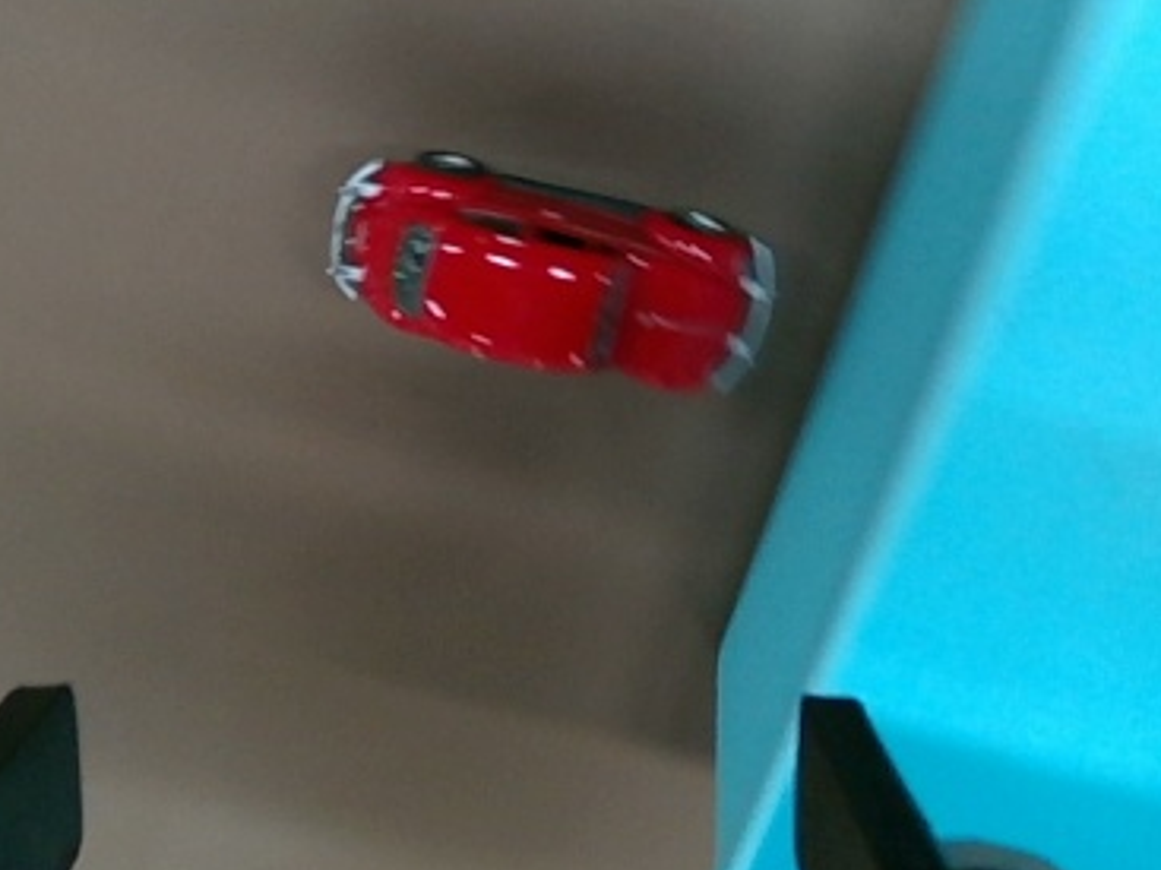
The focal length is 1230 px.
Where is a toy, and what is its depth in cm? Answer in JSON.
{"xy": [504, 267], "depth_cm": 29.7}
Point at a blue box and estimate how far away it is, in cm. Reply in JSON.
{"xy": [1149, 526], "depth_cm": 35.4}
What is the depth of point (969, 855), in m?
0.13
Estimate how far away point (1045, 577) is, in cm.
36.1
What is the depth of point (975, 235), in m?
0.25
